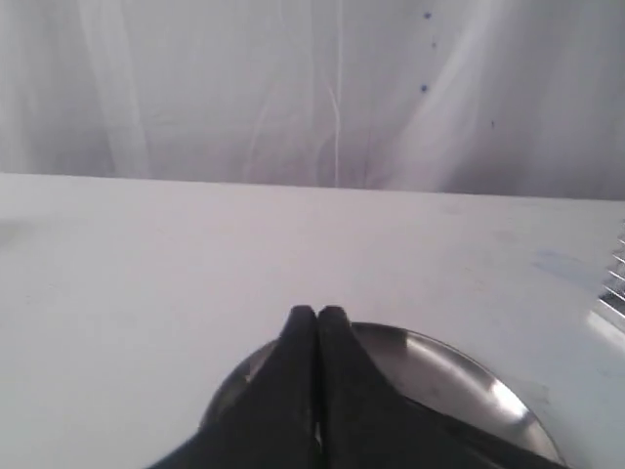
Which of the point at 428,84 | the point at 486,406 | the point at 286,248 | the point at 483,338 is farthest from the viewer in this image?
the point at 428,84

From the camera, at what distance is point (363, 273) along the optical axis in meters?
0.567

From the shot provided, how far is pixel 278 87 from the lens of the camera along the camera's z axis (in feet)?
2.567

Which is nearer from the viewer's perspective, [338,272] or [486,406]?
[486,406]

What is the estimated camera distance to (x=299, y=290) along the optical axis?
527 mm

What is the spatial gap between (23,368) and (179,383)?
130 millimetres

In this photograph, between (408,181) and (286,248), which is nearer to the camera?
(286,248)

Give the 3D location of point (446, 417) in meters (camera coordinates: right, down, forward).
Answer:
(0.104, 0.157, 0.370)

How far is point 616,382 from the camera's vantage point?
43.4 cm

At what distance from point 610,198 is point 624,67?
8.68 inches

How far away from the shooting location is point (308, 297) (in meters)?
0.517

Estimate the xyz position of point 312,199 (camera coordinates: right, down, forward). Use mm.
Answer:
(3, -20, 747)

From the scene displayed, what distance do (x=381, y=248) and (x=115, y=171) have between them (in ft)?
1.704

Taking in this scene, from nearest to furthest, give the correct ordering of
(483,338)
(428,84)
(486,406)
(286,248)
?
(486,406)
(483,338)
(286,248)
(428,84)

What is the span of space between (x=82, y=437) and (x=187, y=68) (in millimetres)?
585

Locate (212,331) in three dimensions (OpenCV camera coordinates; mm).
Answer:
(-93, 113, 457)

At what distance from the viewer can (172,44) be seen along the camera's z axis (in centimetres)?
76.5

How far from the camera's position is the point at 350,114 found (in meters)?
0.793

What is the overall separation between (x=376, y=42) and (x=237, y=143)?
280mm

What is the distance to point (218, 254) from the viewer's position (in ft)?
1.909

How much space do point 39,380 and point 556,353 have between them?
45.9cm

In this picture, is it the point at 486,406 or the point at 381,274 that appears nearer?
the point at 486,406

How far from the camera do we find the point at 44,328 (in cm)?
44.8
